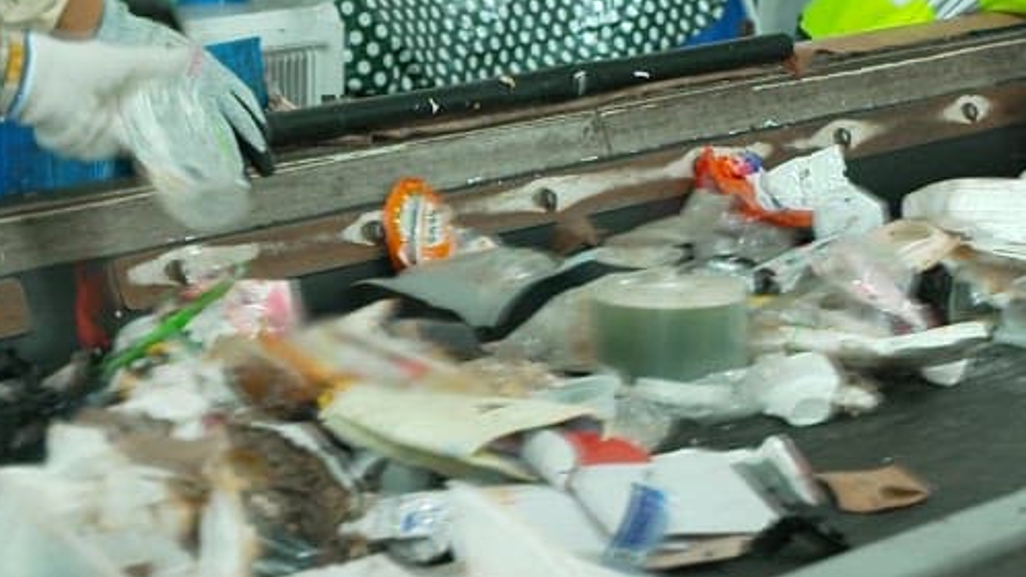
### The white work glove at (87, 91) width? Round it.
approx. 10 cm

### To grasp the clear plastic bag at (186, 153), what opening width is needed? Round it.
approx. 8 cm

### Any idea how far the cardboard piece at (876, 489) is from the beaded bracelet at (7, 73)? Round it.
approx. 74 cm

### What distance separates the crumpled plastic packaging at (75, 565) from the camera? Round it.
approx. 152 cm

